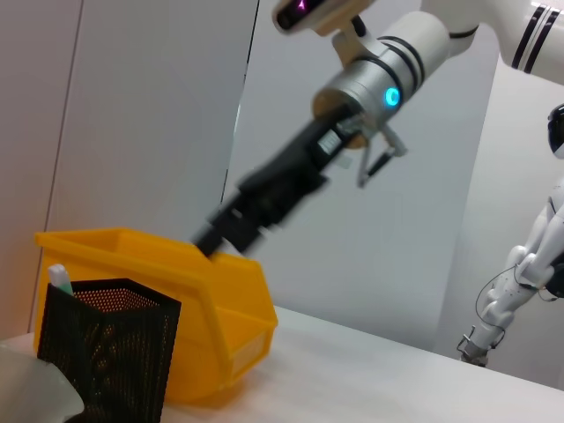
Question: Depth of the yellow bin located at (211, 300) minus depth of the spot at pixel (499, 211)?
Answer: -2.010 m

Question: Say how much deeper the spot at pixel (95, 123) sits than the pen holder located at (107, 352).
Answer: 0.244 m

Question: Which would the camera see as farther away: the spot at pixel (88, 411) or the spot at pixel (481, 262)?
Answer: the spot at pixel (481, 262)

